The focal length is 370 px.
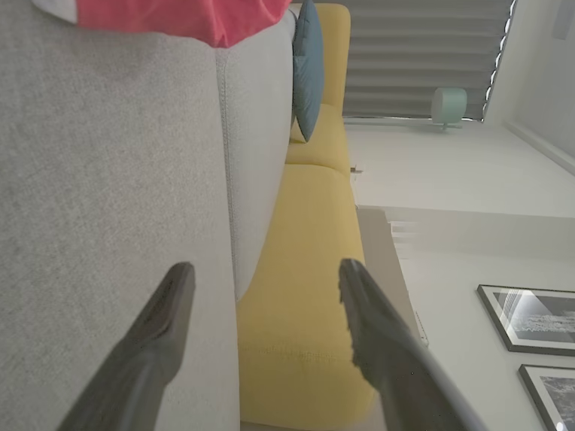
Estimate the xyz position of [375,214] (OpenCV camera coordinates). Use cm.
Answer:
(48.2, -0.2, 207.1)

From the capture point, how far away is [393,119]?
12.403ft

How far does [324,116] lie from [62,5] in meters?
2.480

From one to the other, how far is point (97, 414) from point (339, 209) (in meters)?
1.375

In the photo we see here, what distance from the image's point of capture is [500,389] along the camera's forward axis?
139.3cm

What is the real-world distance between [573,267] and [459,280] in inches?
28.60

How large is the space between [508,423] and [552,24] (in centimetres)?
348.5

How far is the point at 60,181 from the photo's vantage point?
0.476 feet

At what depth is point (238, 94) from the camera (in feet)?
2.063

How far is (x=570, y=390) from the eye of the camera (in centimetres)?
136.7

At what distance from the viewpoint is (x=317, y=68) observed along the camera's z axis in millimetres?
1823

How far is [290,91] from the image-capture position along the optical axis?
1.430 m

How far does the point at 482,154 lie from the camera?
297.3 cm

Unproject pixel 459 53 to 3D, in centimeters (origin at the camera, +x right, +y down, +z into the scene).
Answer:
(158.2, -149.9, 355.3)

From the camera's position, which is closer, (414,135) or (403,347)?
(403,347)

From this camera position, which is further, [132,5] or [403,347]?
[132,5]

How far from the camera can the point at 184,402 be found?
0.965 feet

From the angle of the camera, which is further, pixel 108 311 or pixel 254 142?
pixel 254 142

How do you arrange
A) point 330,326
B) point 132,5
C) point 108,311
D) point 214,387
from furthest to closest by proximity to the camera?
1. point 330,326
2. point 214,387
3. point 108,311
4. point 132,5

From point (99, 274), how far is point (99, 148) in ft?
0.201

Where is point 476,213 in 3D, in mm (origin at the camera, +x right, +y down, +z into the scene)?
(1049, -10, 2101)

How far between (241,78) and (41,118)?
54.3cm

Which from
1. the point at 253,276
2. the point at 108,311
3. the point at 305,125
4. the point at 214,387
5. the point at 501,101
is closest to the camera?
the point at 108,311
